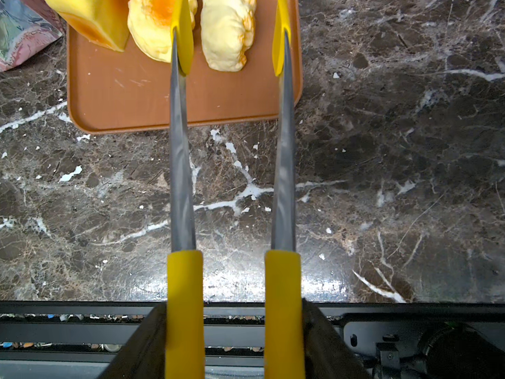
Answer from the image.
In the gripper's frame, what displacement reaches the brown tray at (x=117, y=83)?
Left: 14.0 cm; up: 6.0 cm; forward: 23.1 cm.
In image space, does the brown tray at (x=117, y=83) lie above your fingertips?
Yes.
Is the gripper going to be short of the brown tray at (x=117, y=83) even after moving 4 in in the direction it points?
Yes.
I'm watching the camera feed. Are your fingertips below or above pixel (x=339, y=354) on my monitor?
Above.
